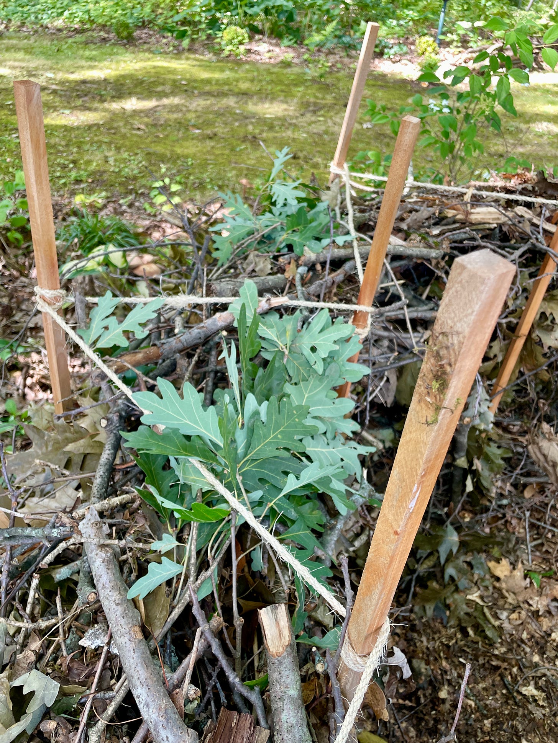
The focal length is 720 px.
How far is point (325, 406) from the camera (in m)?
0.898
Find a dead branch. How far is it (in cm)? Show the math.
Pixel: (225, 663)
Opposite edges: (190, 589), (267, 727)
Span in pixels = √((267 - 190)² + (727 - 589)²) = 158 px
True span ≈ 16.0 cm
Depth = focal length · true span / span in pixels = 720 · 16.0 / 158 = 72.9 cm
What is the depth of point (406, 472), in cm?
58.4
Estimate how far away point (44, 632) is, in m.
0.810
